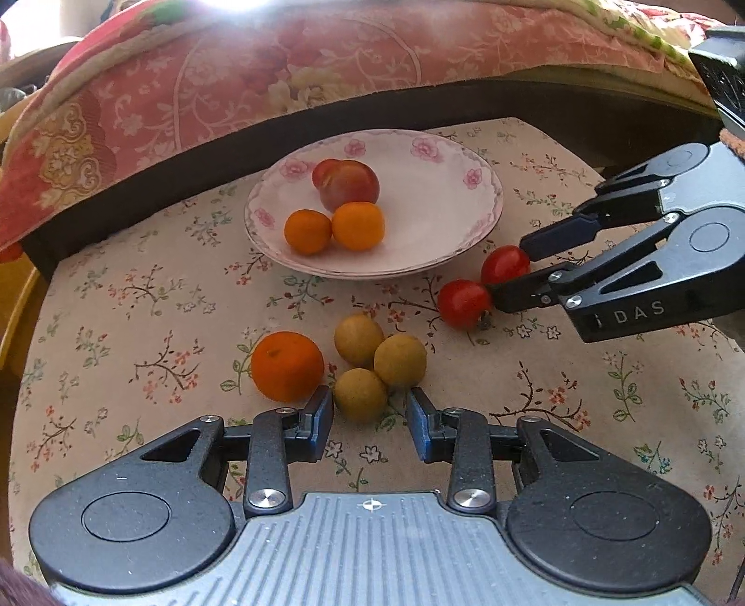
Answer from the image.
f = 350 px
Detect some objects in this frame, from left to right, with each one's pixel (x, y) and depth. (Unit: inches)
1. small orange fruit: [286, 367]; 6.2 in
2. small orange fruit: [308, 232]; 8.4 in
3. small orange fruit: [356, 226]; 8.3 in
4. round tan fruit: [357, 338]; 6.8 in
5. round tan fruit: [360, 395]; 6.1 in
6. round tan fruit: [400, 361]; 6.3 in
7. white floral plate: [438, 199]; 10.1 in

